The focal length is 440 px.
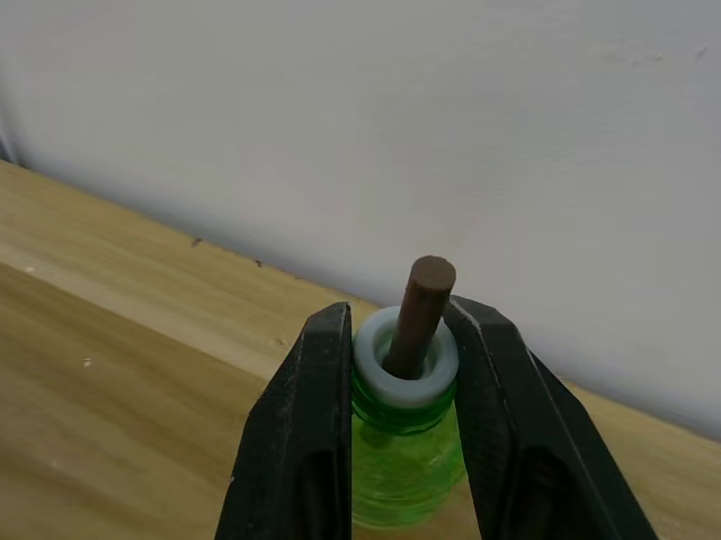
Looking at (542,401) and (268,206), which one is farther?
(268,206)

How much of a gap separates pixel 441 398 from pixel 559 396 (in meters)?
0.02

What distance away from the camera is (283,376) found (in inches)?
2.86

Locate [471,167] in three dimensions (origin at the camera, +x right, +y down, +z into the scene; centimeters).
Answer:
(5.7, -5.2, 22.5)

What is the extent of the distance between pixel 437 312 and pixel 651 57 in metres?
0.17

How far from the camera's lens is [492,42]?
0.618 ft

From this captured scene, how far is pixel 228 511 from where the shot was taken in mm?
56

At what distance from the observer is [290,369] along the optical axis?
0.07 m

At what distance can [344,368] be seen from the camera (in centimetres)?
7.4

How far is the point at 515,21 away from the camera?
0.593 ft

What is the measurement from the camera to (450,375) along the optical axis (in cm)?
8.1

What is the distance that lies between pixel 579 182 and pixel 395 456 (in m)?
0.18

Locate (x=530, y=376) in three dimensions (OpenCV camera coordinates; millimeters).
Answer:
(27, 17, 69)

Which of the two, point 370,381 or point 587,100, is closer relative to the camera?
point 370,381

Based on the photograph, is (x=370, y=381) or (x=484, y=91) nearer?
(x=370, y=381)

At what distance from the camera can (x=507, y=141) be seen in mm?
212

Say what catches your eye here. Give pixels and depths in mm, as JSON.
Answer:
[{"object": "green liquid bottle", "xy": [404, 478], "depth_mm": 94}]
